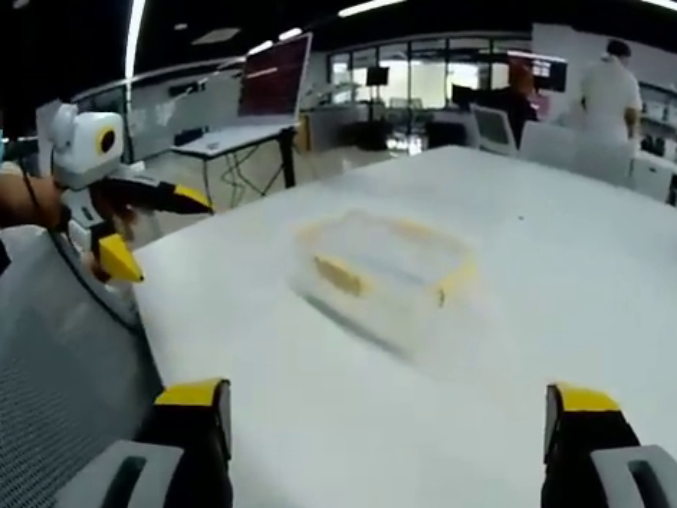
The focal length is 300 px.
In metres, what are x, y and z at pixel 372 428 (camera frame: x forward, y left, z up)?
(0.199, -0.022, -0.129)

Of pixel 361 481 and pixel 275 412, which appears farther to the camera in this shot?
pixel 275 412

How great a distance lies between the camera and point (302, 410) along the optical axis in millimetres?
219

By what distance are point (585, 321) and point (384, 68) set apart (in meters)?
4.82

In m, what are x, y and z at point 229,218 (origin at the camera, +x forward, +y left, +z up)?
(0.603, 0.229, 0.073)

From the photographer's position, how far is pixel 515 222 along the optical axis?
18.73 inches

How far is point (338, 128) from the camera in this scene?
4.93 metres

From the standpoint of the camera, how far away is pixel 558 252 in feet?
1.23

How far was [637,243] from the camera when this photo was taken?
36.4 centimetres

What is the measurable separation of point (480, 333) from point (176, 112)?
5891 mm

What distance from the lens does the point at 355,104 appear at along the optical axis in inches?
195.50

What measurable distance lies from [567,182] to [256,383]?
0.93 metres

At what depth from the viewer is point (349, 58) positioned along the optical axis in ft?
15.75

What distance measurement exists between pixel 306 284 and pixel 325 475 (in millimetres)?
236

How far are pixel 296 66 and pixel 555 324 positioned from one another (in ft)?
2.56

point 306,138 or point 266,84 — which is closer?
point 266,84

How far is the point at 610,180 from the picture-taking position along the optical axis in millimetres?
726

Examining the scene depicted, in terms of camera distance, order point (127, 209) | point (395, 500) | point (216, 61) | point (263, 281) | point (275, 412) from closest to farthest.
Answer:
point (395, 500), point (275, 412), point (127, 209), point (263, 281), point (216, 61)

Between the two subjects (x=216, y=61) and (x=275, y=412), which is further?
(x=216, y=61)

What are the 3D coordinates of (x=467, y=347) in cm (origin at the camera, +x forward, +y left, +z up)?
(25.5, -11.8, -8.8)

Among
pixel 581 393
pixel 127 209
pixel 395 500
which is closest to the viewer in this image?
pixel 581 393

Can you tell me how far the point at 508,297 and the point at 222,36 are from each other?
6.14m

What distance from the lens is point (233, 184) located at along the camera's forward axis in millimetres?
1103
